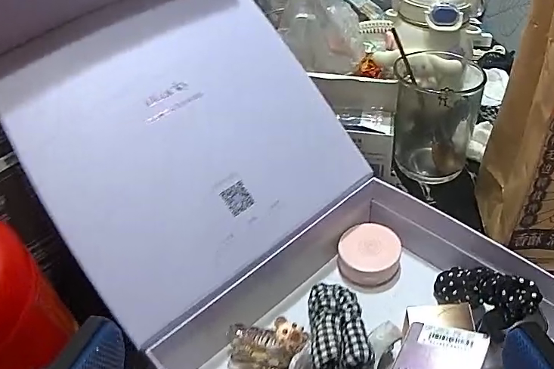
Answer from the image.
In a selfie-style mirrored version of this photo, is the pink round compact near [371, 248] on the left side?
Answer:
yes
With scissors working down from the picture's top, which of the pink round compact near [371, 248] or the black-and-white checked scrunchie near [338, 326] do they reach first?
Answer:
the pink round compact
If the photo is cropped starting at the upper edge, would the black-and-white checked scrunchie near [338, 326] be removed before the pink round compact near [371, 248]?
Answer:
no
